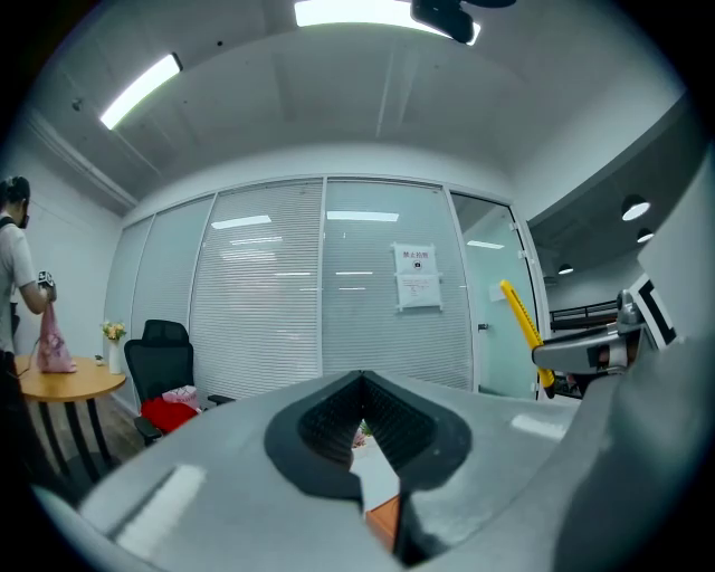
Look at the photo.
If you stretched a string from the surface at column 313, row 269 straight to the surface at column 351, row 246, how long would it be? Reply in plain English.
~306 mm

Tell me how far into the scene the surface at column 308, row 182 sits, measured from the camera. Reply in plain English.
About 1251 mm from the camera.

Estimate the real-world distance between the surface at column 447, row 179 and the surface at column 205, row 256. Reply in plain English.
Roughly 2253 mm in a straight line.

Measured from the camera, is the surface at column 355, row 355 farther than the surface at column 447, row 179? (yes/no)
no

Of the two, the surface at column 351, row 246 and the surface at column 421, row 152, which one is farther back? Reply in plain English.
The surface at column 421, row 152.

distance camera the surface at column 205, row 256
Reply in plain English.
Maybe 1069 mm.

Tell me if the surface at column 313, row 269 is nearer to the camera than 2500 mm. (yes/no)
yes

